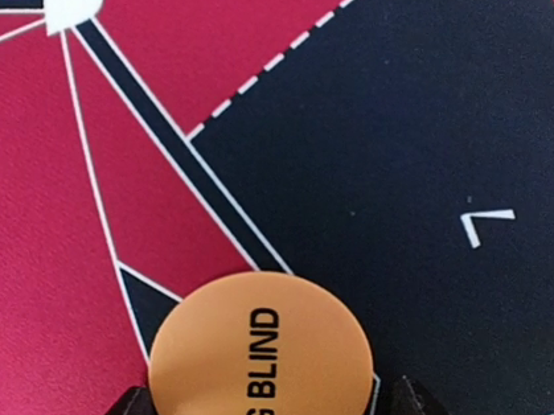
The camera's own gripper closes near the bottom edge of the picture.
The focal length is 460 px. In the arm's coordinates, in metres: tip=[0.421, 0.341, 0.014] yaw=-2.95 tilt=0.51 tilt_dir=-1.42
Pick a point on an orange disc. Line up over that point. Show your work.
Orange disc: pixel (261, 372)
Where the gripper would land: (274, 408)
Offset right in the image ≈ -0.003 m
Offset up in the image ≈ 0.011 m
Image right, in the arm's axes = (cos(yaw), sin(yaw)) = (cos(-2.95), sin(-2.95)) = (-0.982, -0.190)
Image up, in the arm's axes = (-sin(yaw), cos(yaw)) = (0.190, -0.982)
Move = offset right × image right + offset up × image up = -0.003 × (-0.982, -0.190) + 0.011 × (0.190, -0.982) = (0.005, -0.010) m
New position = tip + move = (0.421, 0.341) + (0.005, -0.010) = (0.426, 0.331) m
Length of the move = √(0.005² + (-0.010)²) = 0.011 m
Lined up already (within 0.02 m)? 0.011 < 0.02, so yes
